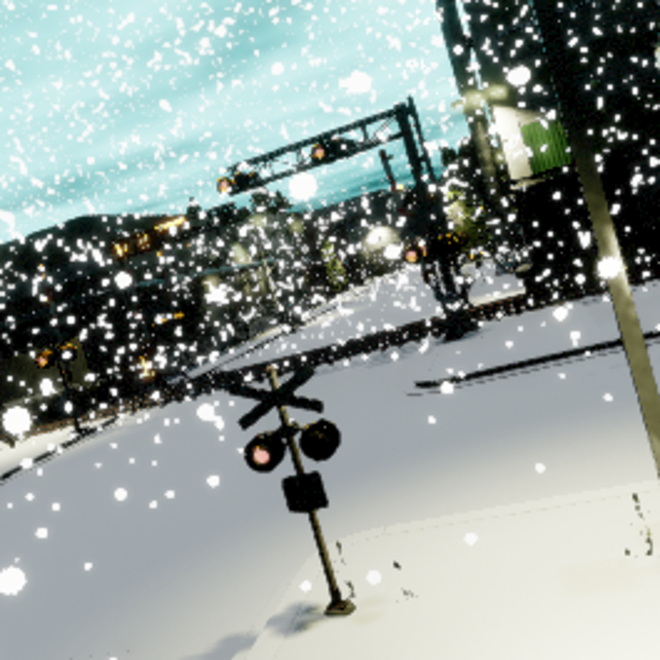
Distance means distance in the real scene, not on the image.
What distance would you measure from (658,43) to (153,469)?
60.9 feet

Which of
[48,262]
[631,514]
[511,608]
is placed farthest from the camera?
[48,262]

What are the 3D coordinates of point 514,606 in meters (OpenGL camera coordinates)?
(1.83, -2.84, -8.41)

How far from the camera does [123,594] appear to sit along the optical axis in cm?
1257

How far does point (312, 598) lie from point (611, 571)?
3429mm

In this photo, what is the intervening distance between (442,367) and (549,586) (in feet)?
53.7

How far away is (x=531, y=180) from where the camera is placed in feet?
119

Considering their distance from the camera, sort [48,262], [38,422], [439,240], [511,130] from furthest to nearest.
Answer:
[48,262] > [38,422] > [511,130] > [439,240]

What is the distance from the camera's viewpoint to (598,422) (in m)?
15.4

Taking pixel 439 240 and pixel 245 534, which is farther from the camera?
pixel 439 240

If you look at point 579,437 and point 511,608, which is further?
point 579,437

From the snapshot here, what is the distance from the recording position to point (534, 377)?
21.1 metres

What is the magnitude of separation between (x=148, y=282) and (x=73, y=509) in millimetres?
30408

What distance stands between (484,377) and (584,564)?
44.7ft

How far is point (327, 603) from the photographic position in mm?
9577

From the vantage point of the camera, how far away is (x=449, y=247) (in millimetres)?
29848

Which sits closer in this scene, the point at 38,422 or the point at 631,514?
the point at 631,514

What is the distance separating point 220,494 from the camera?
17.5 metres

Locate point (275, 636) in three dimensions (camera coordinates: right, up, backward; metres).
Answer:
(-0.66, -3.46, -8.94)

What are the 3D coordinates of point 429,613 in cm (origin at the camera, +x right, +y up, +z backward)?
(101, -304, -867)

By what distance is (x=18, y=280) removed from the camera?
47309mm

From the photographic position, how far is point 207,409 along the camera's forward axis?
8.14 meters

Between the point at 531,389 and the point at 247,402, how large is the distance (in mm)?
14018
